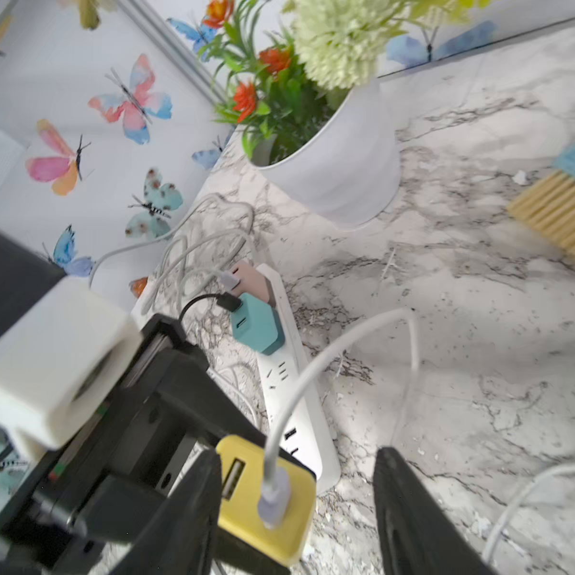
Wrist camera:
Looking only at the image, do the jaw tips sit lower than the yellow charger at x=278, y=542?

no

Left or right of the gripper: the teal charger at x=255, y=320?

left

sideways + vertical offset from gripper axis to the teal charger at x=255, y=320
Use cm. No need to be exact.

left by 3 centimeters and down by 6 centimeters

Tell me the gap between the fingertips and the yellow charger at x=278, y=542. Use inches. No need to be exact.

1 inch

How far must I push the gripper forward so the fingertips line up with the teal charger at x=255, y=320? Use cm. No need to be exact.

18 centimeters

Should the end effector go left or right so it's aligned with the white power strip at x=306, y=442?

right

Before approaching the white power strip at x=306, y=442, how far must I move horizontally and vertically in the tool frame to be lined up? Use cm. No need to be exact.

right by 1 centimeter and down by 12 centimeters

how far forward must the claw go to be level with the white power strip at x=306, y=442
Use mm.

105 millimeters

